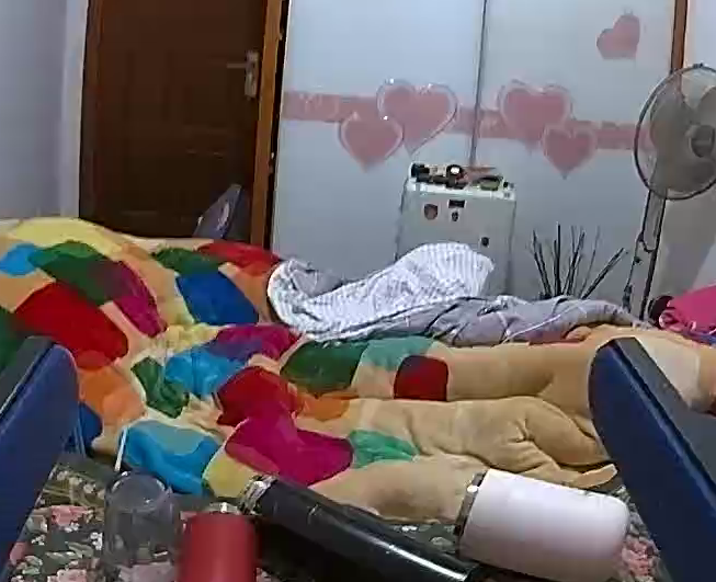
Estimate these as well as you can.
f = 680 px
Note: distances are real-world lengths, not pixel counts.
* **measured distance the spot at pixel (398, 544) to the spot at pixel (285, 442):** 36.2 cm
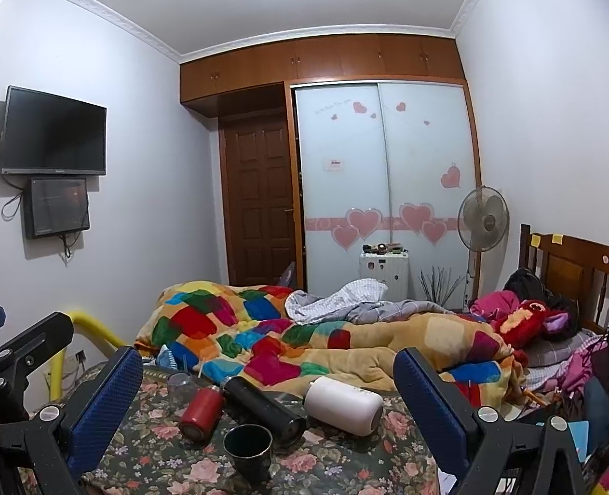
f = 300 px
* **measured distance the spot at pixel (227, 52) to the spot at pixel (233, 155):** 114.7 cm
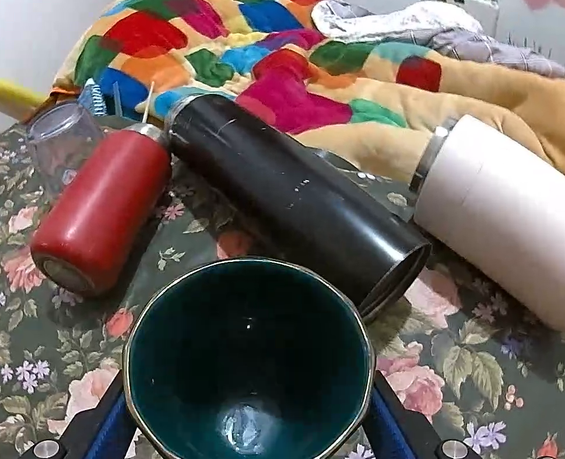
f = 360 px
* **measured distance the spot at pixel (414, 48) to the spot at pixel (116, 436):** 74.2 cm
